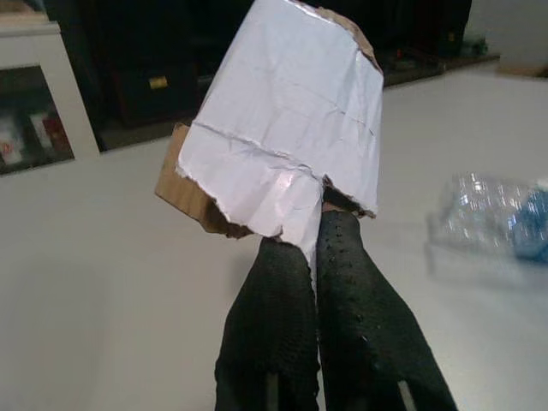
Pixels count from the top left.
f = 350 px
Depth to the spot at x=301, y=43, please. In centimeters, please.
That's 12.1 cm.
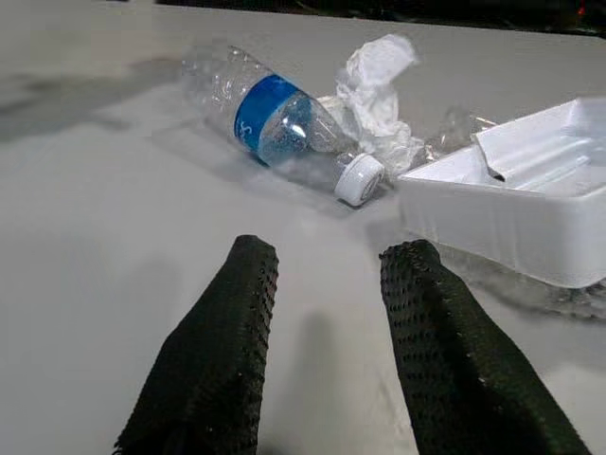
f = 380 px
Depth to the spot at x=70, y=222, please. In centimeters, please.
That's 19.4 cm.
